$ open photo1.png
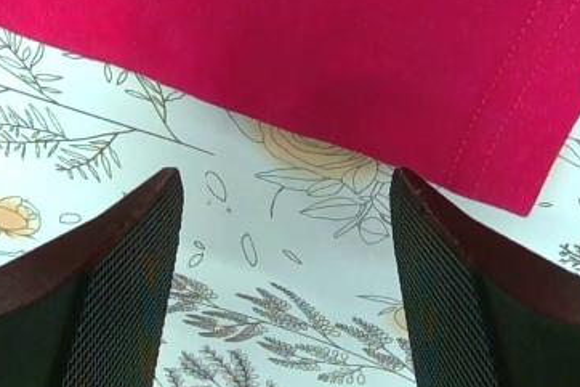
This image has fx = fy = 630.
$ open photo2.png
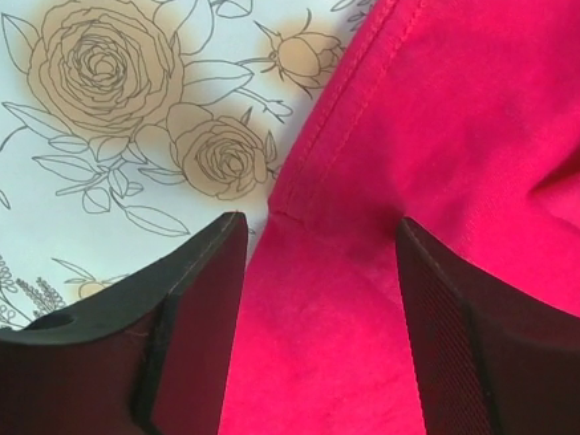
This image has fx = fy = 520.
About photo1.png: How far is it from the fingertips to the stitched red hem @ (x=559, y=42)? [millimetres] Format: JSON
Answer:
{"answer_mm": 72}
